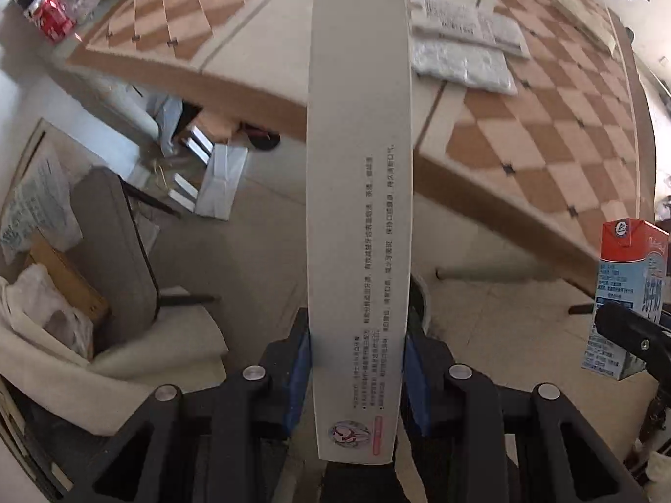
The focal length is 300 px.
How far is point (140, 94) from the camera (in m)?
0.725
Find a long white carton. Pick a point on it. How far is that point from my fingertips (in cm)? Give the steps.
Where the fingertips would meet: at (356, 313), depth ~ 13.1 cm
Long white carton: at (359, 151), depth ~ 9.1 cm
Forward = object depth - fingertip depth = 9.1 - 13.1 = -4.0 cm
Right of the fingertips ~ 0.1 cm
Down from the fingertips ~ -6.1 cm
Straight-line distance = sqrt(forward**2 + right**2 + down**2) = sqrt((-4.0)**2 + 0.1**2 + (-6.1)**2) = 7.3 cm
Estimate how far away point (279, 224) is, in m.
1.055
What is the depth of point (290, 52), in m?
0.254
